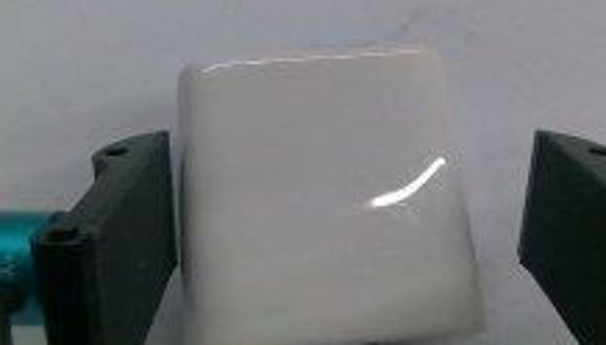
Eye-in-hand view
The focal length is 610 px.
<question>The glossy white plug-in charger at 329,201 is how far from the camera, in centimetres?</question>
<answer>8.4 centimetres</answer>
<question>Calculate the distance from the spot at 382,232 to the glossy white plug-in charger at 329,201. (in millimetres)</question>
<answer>8 millimetres</answer>
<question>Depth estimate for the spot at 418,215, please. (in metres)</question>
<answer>0.084 metres</answer>
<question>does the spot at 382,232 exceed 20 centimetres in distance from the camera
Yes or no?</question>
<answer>No</answer>
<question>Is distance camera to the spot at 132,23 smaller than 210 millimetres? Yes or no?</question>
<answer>Yes</answer>
